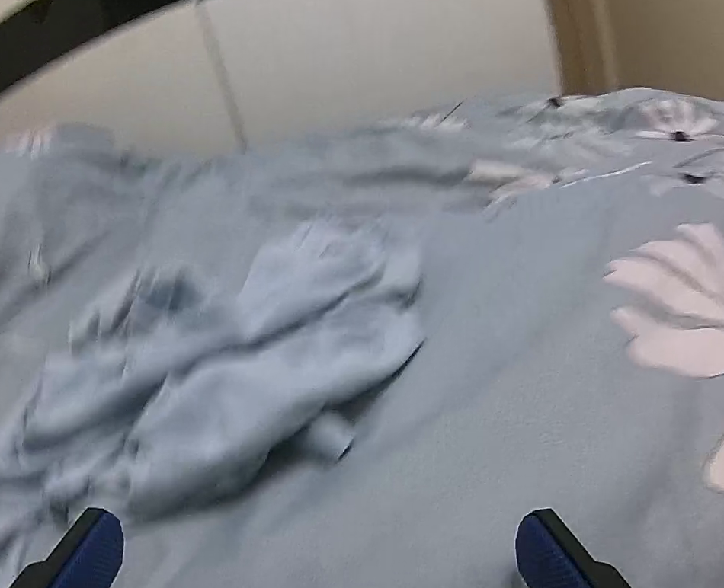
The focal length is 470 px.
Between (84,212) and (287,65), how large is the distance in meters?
0.783

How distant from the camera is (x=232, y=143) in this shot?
134.2 centimetres

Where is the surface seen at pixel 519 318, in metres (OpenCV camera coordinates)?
(0.078, 0.010, 0.223)

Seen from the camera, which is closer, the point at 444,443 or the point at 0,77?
the point at 444,443

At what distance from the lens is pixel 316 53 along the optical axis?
125.1 cm

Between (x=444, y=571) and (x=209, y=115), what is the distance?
1.420 metres

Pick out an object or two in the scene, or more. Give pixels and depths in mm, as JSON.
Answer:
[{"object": "duvet", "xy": [472, 464], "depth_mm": 146}]

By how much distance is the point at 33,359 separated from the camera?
0.355m

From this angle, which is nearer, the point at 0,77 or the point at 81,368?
the point at 81,368

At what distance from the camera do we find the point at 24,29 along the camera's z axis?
3.511 feet

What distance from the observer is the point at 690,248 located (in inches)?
8.80

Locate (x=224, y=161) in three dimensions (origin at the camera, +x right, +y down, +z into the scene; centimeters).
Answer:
(-33.1, -34.0, 110.2)

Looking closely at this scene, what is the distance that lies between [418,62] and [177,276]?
1292 mm

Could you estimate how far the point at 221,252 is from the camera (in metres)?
0.497

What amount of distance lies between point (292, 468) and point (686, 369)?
0.553ft

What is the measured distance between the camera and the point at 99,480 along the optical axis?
0.545 feet

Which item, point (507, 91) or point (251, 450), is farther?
point (507, 91)

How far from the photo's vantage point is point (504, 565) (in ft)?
0.371
